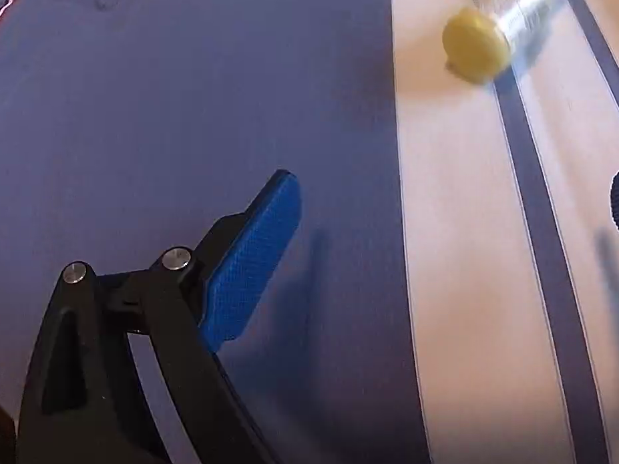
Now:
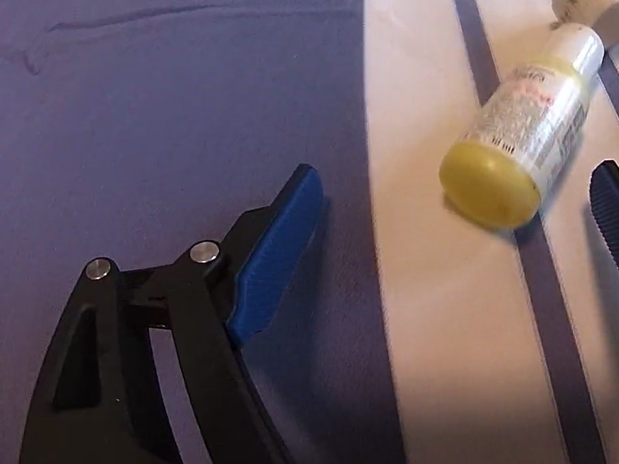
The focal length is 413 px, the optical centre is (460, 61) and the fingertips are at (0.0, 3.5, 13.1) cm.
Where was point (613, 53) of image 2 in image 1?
out of view
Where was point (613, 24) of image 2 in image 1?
out of view
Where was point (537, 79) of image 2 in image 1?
out of view
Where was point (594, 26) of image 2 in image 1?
out of view
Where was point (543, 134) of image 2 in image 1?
[514, 11]
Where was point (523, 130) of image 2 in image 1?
[500, 6]
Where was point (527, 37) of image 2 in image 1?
out of view
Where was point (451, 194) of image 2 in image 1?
[451, 58]
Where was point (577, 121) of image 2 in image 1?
[541, 11]
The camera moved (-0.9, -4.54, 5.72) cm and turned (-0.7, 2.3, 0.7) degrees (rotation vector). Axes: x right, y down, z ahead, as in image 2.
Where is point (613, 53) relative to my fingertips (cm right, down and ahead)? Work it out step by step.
Match in image 1: out of view, so can't triangulate
Depth ≈ 17.7 cm
Right of the camera ≈ 6.9 cm
Down from the camera ≈ -0.3 cm
From the fingertips = (right, down, depth) − fingertips = (6.9, -0.3, 17.7) − (0.0, 3.5, 13.1) = (6.9, -3.8, 4.6) cm
Between the fingers? no
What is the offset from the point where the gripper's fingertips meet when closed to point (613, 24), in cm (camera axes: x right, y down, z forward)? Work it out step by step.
Match in image 1: out of view, so can't triangulate
Depth ≈ 16.4 cm
Right of the camera ≈ 6.4 cm
Down from the camera ≈ -1.6 cm
From the fingertips = (right, down, depth) − fingertips = (6.4, -1.6, 16.4) − (0.0, 3.5, 13.1) = (6.4, -5.1, 3.3) cm
Between the fingers? no
